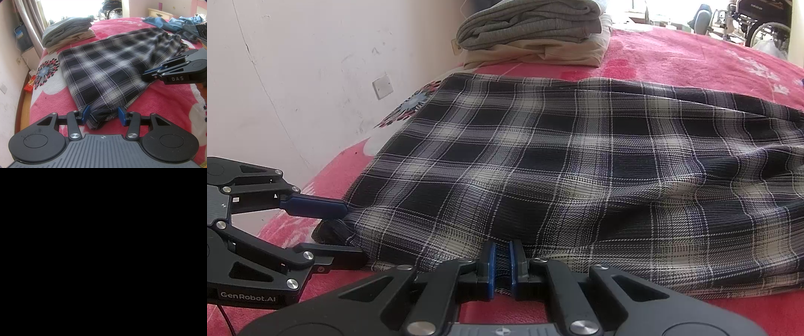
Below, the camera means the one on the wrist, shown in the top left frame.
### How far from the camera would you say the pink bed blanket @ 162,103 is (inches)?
about 6.4 in

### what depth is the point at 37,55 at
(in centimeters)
about 108.7 cm

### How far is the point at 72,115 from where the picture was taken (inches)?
about 3.7 in

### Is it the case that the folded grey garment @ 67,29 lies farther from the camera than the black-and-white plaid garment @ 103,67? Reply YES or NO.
YES

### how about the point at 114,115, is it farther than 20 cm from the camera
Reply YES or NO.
NO

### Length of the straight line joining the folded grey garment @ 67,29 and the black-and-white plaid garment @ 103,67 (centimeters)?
about 27.9 cm

